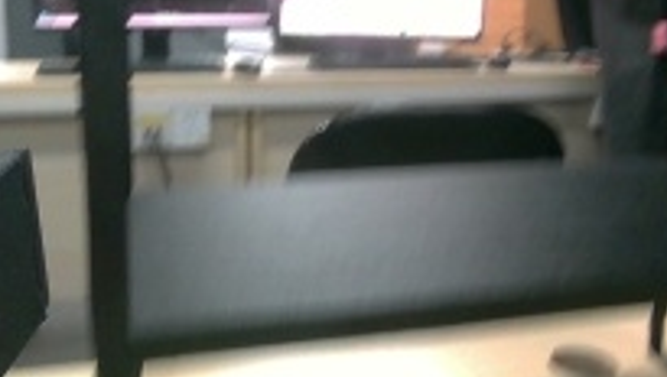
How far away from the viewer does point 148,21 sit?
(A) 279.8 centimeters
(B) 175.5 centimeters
B
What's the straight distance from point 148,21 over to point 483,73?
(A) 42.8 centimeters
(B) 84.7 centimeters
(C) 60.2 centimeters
B
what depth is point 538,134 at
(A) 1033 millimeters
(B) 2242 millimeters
A
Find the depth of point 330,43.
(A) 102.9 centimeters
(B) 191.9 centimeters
B
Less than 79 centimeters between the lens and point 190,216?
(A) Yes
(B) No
A
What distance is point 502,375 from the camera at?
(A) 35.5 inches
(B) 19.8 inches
B
